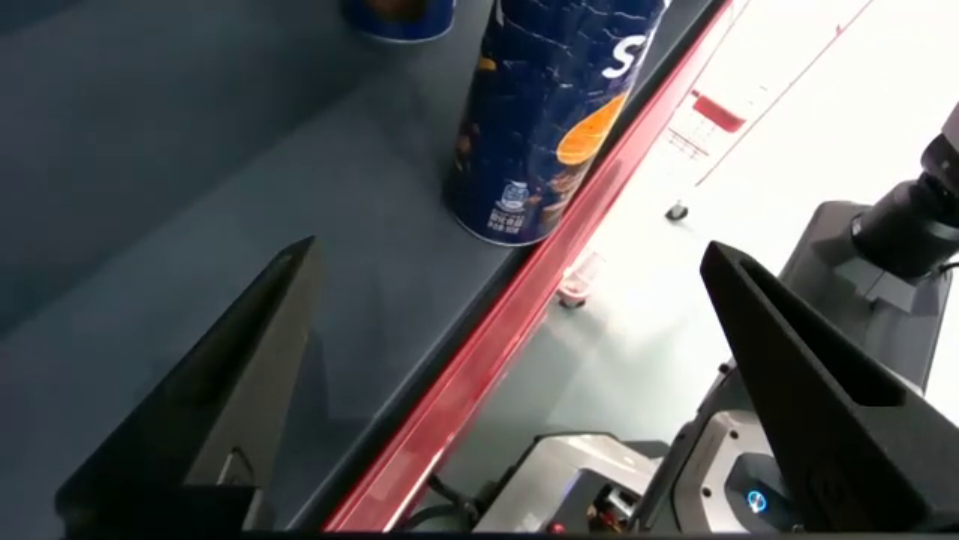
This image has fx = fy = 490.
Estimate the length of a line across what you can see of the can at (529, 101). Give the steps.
Real span ≈ 5.9 cm
Edges: (473, 78), (608, 133)
Span in pixels = √((608 - 473)² + (133 - 78)²) = 146 px
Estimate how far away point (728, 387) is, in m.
0.45
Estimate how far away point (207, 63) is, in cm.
28.6
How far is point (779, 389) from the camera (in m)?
0.10
